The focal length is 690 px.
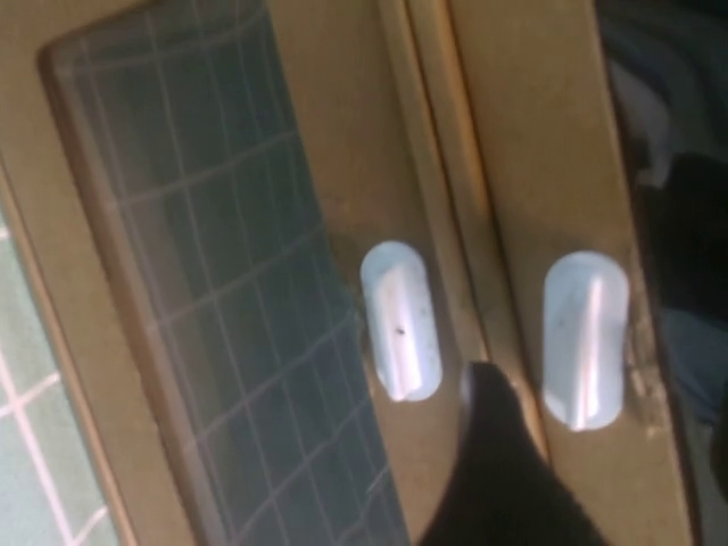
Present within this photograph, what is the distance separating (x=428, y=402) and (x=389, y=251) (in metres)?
0.041

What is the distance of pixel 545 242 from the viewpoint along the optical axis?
0.511 feet

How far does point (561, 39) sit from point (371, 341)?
8.3 centimetres

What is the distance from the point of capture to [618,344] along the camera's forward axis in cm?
15.2

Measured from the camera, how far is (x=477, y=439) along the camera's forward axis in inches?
3.46

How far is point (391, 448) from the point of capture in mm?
187

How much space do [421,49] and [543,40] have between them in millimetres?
26

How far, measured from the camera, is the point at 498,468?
8.0 cm

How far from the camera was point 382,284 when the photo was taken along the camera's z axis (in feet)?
0.552

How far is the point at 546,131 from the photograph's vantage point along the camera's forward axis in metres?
0.150

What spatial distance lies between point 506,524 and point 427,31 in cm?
11.6

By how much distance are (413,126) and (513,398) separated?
80 mm

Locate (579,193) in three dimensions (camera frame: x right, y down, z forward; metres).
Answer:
(0.049, -0.019, 0.150)

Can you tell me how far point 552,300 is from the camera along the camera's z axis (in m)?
0.152

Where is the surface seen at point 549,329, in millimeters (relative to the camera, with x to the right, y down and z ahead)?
(44, 11, 154)

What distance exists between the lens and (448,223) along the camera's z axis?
16.0 centimetres

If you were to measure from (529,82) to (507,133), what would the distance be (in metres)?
0.011

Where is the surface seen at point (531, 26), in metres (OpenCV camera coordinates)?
(0.037, -0.054, 0.147)
